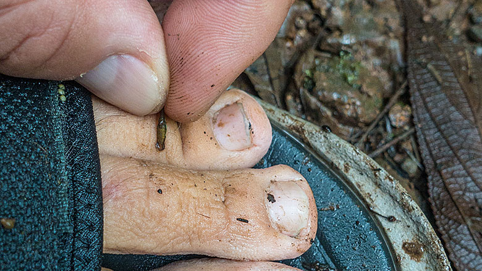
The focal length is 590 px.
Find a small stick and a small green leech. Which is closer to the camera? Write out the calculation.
Small stick: at (383, 112), depth ≈ 13.8 cm
Small green leech: at (161, 131), depth ≈ 9.5 cm
Compare the depths: 9.5 < 13.8
Answer: small green leech
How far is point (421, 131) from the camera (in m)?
0.132
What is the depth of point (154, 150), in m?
0.096
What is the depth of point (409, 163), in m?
0.132
